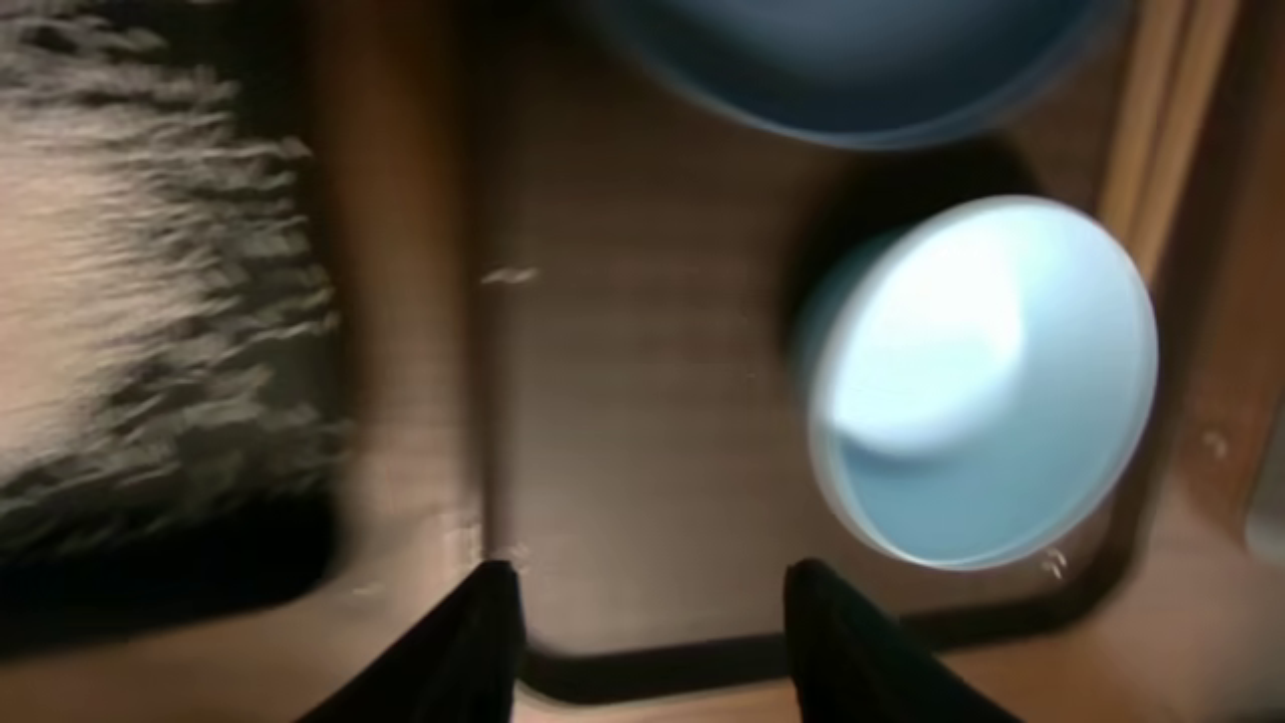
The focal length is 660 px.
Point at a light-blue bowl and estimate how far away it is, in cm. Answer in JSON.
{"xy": [974, 352], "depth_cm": 25.8}
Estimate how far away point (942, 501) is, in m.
0.26
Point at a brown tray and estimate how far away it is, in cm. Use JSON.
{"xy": [667, 219], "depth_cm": 21.3}
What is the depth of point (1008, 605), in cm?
29.6
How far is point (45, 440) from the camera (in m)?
0.18
